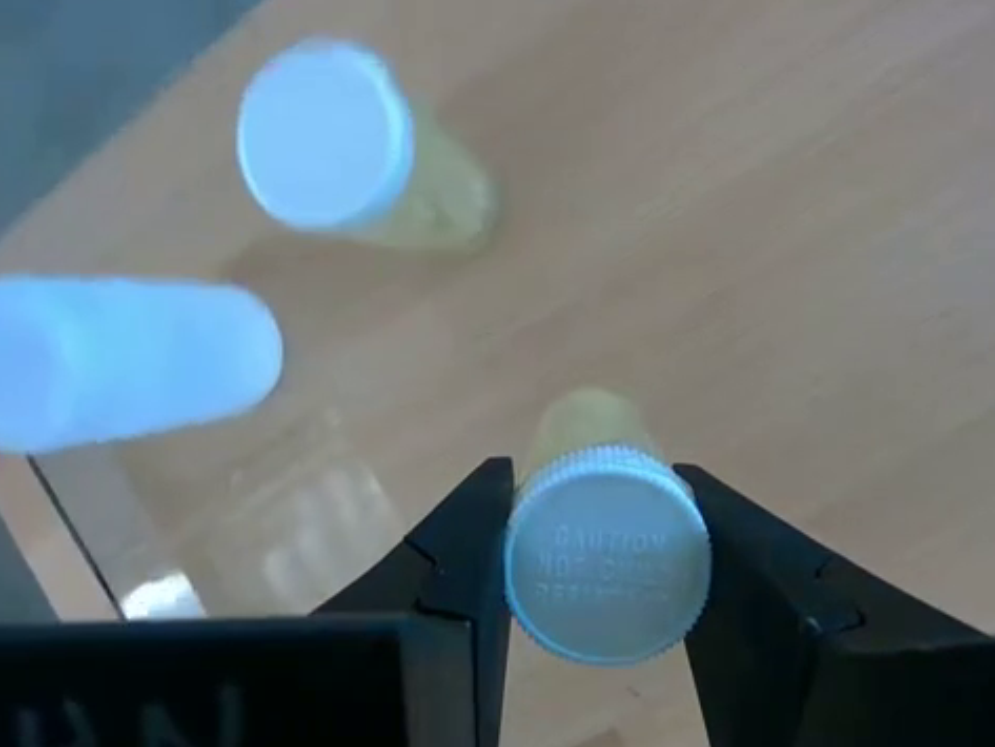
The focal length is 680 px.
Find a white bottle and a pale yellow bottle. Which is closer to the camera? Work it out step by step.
White bottle: at (102, 358), depth ≈ 11.8 cm
Pale yellow bottle: at (602, 548), depth ≈ 8.4 cm
Compare the depths: 8.4 < 11.8
Closer: pale yellow bottle
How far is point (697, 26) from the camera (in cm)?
14.3
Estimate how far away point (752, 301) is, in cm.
14.7
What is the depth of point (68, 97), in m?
1.314
